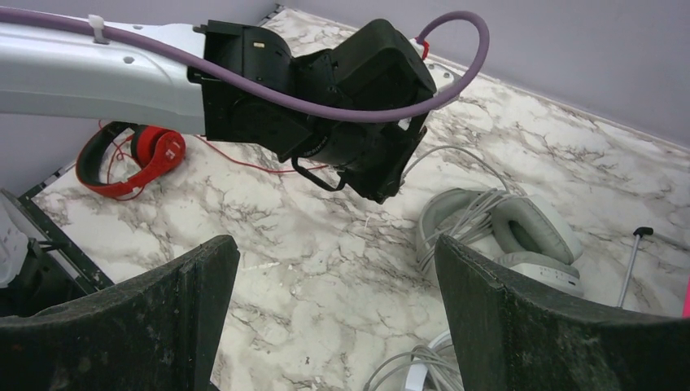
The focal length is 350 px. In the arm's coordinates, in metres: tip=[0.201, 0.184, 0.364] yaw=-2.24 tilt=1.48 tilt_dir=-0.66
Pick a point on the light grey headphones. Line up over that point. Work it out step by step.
Light grey headphones: at (535, 236)
Where the gripper would land: (365, 373)
Offset right in the image ≈ 0.219 m
Offset up in the image ≈ 0.136 m
Image right, in the arm's axes = (cos(yaw), sin(yaw)) = (cos(-2.24), sin(-2.24)) = (-0.620, -0.784)
Image up, in the arm's axes = (-sin(yaw), cos(yaw)) = (0.784, -0.620)
Move = offset right · image right + offset up · image up = 0.219 · (-0.620, -0.784) + 0.136 · (0.784, -0.620) = (-0.029, -0.256) m
Target = tip + move = (0.201, 0.184) + (-0.029, -0.256) = (0.172, -0.072) m
Distance to move = √((-0.029)² + (-0.256)²) = 0.258 m
Lined up to begin with (within 0.02 m)? 0.258 ≥ 0.02, so no
